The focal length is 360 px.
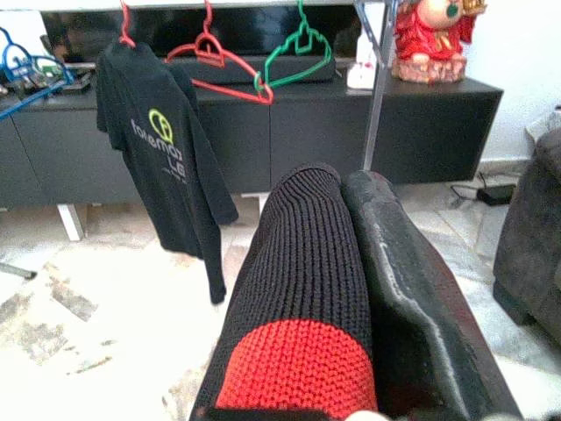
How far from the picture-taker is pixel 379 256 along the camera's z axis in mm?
66

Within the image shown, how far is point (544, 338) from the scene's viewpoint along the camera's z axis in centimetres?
103.1

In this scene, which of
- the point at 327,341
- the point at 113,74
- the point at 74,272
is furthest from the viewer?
the point at 74,272

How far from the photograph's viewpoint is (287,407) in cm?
8.2

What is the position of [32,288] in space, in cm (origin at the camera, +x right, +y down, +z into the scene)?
(-82.2, 27.6, 118.3)

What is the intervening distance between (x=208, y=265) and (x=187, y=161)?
331 mm

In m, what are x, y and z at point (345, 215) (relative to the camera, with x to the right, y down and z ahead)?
(0.013, 0.002, 0.070)

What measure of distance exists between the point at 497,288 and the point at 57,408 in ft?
4.208

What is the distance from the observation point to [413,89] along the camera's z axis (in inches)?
48.22

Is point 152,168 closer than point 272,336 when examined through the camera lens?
No

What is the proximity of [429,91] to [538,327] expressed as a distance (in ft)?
2.649

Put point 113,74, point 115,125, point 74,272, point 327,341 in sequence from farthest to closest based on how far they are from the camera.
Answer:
point 74,272
point 115,125
point 113,74
point 327,341

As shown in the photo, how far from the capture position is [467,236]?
4.734 ft

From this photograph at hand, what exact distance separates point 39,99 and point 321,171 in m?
1.264

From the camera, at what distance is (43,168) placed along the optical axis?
1135 mm

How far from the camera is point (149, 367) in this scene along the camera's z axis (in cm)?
95.1

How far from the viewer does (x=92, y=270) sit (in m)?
1.262

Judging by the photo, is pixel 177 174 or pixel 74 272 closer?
pixel 177 174

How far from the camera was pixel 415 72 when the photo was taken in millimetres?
1299

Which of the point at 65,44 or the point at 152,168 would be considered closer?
the point at 152,168

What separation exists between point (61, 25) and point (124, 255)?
805 mm

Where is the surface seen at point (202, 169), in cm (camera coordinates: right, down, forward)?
(-15.6, -7.4, 72.6)

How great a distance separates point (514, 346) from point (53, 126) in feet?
4.875
